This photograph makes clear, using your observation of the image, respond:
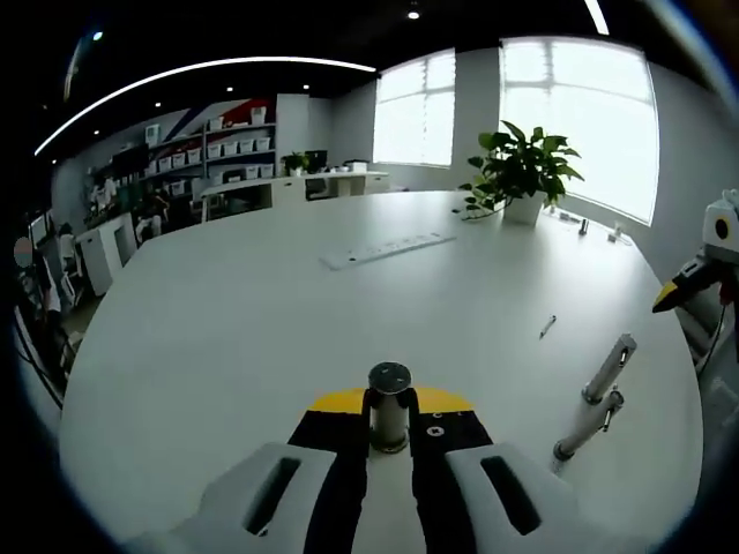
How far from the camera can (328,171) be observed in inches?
132.57

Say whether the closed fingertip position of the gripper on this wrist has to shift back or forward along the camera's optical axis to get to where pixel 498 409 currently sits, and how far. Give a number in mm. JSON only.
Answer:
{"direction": "forward", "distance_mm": 38}

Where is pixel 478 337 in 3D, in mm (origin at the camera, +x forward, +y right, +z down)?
(230, 94, 55)

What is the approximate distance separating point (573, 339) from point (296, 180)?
2.92 metres

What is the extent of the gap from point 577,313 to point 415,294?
240 millimetres

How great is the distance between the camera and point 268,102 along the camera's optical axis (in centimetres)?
376.7

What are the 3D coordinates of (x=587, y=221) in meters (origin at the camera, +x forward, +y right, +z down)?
(0.765, 0.873, -0.269)

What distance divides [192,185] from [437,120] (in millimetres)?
4125

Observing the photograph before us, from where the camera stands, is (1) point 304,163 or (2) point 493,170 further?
(1) point 304,163

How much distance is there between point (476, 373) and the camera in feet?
0.62

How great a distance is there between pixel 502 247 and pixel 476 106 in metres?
2.67

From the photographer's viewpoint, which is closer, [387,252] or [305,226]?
[387,252]

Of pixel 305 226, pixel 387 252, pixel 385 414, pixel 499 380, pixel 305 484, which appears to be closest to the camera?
pixel 305 484

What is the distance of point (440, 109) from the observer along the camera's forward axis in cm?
264.5

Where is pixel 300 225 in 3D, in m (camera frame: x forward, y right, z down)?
(0.563, -0.205, -0.141)

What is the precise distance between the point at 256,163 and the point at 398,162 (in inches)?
115.64

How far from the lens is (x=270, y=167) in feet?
13.94

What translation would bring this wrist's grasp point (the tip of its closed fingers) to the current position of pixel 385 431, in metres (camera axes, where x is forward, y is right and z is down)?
(0.006, -0.003, 0.026)

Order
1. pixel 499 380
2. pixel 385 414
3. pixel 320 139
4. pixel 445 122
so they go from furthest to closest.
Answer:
pixel 320 139 → pixel 445 122 → pixel 499 380 → pixel 385 414

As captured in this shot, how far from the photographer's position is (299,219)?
0.62 metres

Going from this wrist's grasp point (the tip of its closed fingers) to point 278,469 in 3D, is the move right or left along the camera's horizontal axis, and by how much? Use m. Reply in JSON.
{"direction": "left", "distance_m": 0.033}

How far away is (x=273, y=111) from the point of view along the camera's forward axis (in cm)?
393.1

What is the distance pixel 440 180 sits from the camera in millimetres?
3036

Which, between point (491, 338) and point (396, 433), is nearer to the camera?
point (396, 433)

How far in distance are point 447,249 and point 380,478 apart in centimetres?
39.8

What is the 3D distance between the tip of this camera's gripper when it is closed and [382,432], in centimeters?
2.9

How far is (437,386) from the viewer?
0.18m
